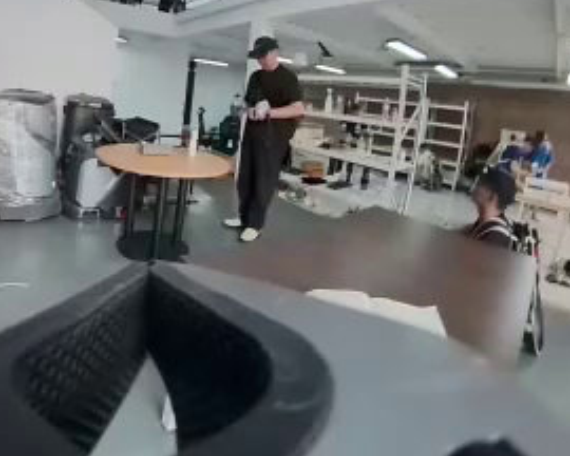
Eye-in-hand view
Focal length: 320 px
> Estimate the camera's range to the point at (x=203, y=188).
A) 2.9 m
B) 4.2 m
B
> Give the depth of the point at (x=55, y=117) relative to the camera.
A) 2.1 m
B) 4.4 m
C) 1.0 m
A
> Would you say the point at (x=72, y=226) lies more than 1 m from where the camera is?
A) No
B) Yes
B
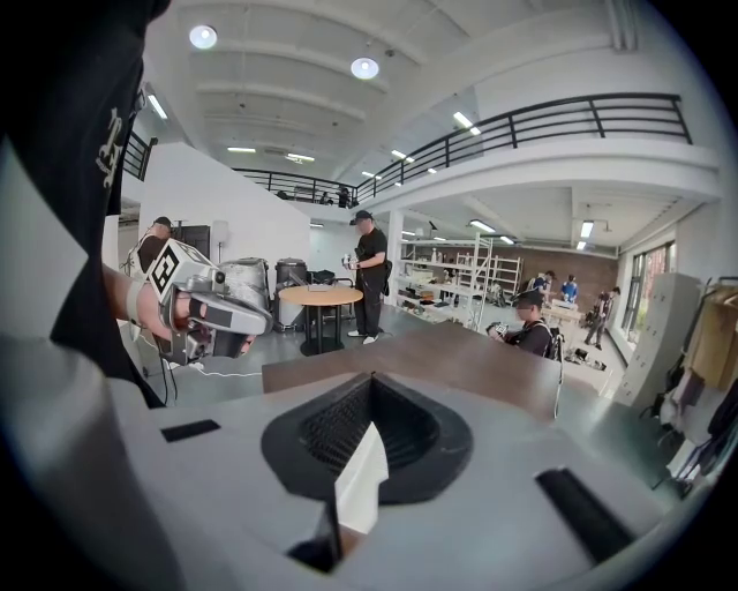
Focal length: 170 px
> Estimate the camera's range to the point at (x=283, y=212).
A) 5.6 m
B) 3.5 m
C) 8.9 m
B
> Give the depth of the point at (x=295, y=217) relative to the camera.
A) 1.8 m
B) 0.8 m
C) 3.7 m
C
> Would you say the point at (x=246, y=277) lies more than 4 m from where the camera is?
A) Yes
B) No
B
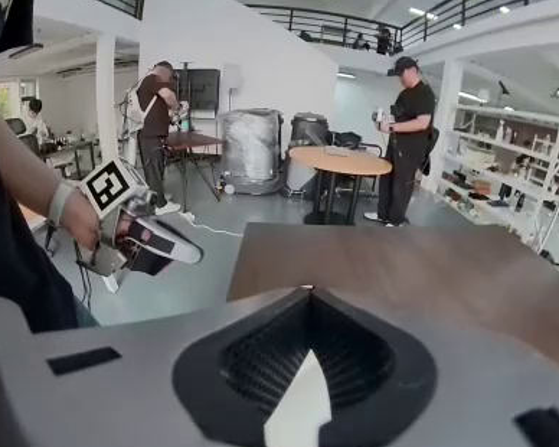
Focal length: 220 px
> Estimate the camera's range to the point at (x=431, y=307).
A) 0.8 m
B) 0.5 m
C) 2.9 m
D) 1.6 m
B
> Give the depth of the point at (x=242, y=22) relative to the camera.
A) 2.9 m
B) 4.1 m
C) 5.9 m
A
> Would you say the point at (x=476, y=108) lies more than 1 m from where the camera is?
A) Yes
B) No
A
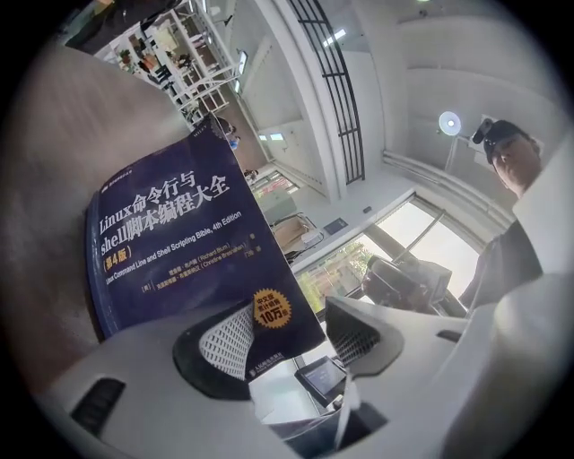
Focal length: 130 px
> Estimate the camera's range to the point at (x=296, y=235).
A) 2.8 m
B) 1.5 m
A
> Give the depth of the point at (x=351, y=251) relative to the camera.
A) 1.8 m
B) 4.1 m
C) 6.0 m
D) 2.7 m
D
> Would you say the point at (x=320, y=216) lies more than 2 m from where the camera is?
A) Yes
B) No
A
